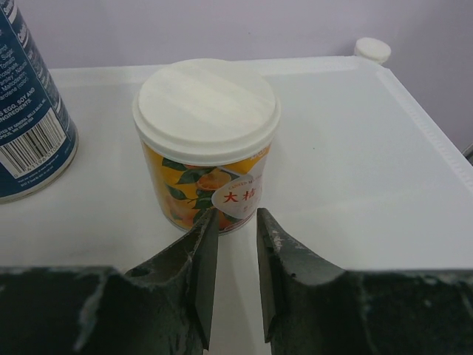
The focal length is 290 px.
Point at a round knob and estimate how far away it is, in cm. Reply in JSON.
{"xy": [373, 48], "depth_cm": 28.9}
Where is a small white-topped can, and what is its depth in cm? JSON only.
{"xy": [207, 111], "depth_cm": 11.3}
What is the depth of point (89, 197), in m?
0.18
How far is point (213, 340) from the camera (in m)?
0.14
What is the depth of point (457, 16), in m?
0.33
